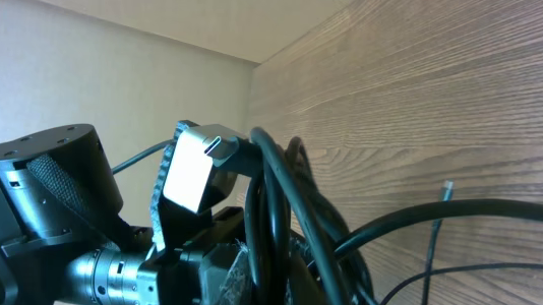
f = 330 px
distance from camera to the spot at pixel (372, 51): 49 centimetres.
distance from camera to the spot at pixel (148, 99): 92 centimetres.
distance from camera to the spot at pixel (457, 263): 32 centimetres.
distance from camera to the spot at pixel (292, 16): 65 centimetres.
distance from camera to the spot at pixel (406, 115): 41 centimetres.
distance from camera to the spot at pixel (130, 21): 79 centimetres.
